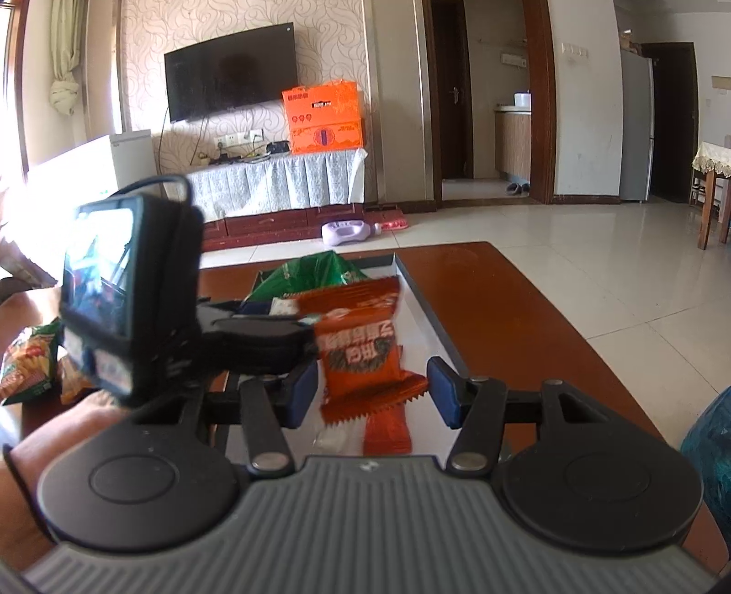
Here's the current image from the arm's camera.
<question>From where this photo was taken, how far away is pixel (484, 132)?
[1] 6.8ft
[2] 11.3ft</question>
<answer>2</answer>
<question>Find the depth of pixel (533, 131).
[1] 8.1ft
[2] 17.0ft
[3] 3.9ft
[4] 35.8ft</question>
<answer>1</answer>
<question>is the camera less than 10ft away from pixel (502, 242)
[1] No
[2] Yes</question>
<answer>2</answer>
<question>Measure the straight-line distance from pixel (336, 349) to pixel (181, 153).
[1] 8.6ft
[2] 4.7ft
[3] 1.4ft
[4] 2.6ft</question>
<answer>1</answer>
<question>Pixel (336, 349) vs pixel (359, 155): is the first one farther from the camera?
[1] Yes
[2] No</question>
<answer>2</answer>
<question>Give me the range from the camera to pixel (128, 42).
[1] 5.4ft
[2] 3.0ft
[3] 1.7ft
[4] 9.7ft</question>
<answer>1</answer>
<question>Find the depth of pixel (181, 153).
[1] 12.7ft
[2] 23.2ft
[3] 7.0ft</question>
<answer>3</answer>
